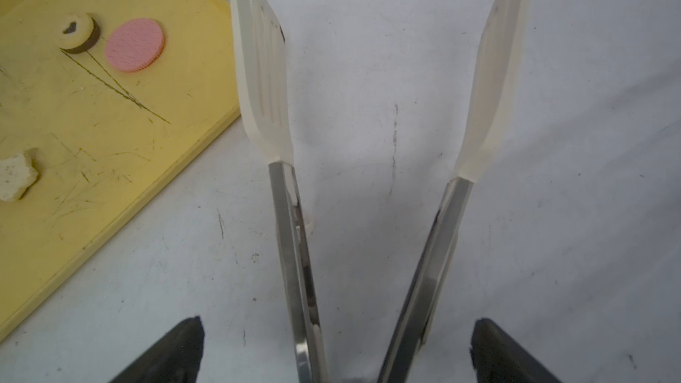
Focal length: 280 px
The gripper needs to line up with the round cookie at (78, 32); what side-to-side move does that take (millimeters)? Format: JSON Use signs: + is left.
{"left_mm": 195}
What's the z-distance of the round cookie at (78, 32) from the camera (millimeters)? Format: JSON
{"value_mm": 207}
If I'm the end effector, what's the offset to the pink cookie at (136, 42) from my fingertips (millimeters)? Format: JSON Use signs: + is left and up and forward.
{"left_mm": 149, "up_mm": 78, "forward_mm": 160}
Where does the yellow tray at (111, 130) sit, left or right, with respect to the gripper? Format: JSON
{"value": "left"}
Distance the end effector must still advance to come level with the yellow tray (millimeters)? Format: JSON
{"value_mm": 115}
